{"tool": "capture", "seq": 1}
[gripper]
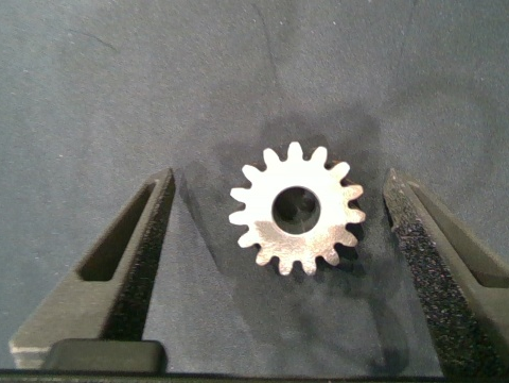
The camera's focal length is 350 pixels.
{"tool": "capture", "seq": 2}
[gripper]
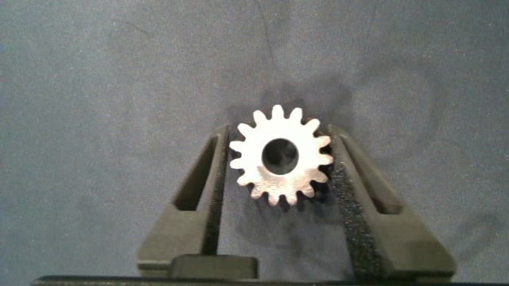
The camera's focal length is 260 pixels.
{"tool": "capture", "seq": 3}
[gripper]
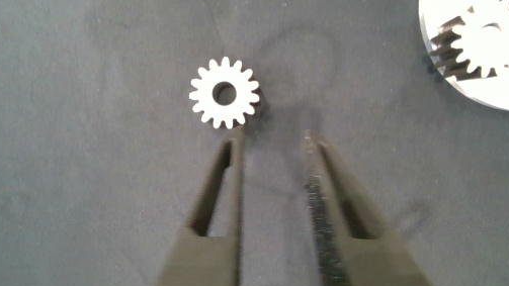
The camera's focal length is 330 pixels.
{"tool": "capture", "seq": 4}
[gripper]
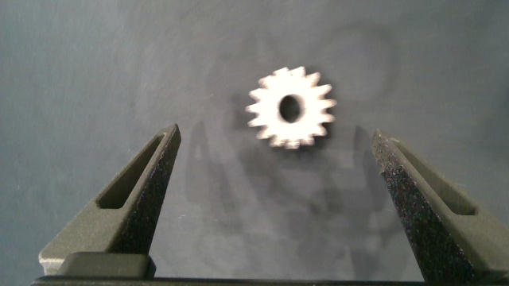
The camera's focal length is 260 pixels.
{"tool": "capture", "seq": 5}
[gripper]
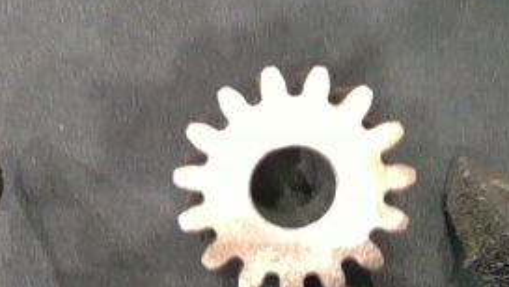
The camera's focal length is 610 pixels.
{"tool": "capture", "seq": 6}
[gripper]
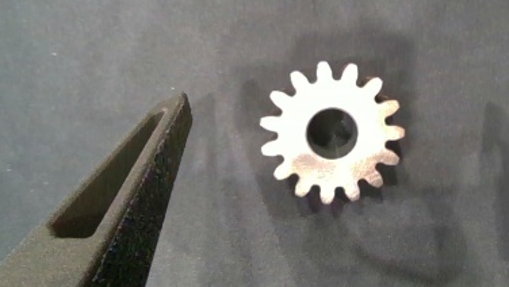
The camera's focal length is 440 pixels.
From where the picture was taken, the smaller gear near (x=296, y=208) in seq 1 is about 13 centimeters away.
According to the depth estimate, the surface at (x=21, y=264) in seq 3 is 24 centimeters from the camera.
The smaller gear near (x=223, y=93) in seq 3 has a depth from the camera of 22 centimeters.
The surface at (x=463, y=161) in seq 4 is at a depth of 16 centimeters.
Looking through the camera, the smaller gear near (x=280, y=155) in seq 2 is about 13 centimeters away.
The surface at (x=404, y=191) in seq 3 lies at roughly 23 centimeters from the camera.
